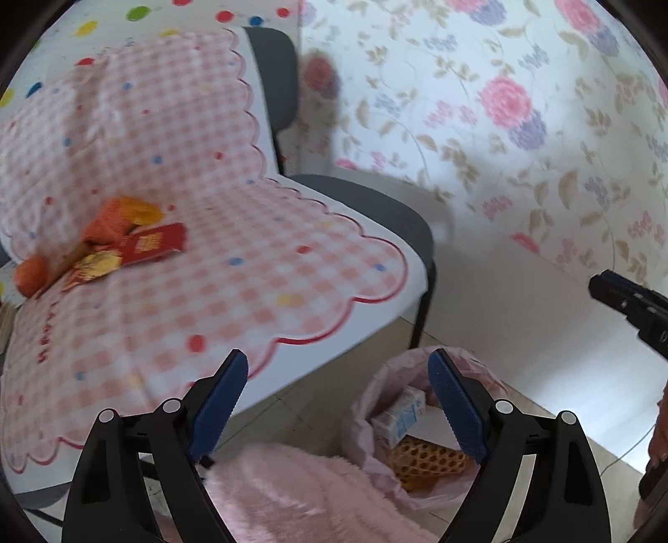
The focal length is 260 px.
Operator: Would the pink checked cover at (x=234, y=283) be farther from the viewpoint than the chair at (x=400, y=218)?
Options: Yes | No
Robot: No
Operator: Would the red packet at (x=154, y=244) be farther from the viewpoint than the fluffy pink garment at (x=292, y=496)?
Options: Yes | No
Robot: Yes
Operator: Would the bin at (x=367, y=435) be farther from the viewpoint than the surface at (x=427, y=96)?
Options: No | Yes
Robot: No
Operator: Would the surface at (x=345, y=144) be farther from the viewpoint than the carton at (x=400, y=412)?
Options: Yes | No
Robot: Yes
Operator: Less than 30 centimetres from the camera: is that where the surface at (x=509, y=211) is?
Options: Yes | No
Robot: No
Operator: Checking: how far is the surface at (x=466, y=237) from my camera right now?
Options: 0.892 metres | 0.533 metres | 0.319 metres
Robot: 0.533 metres
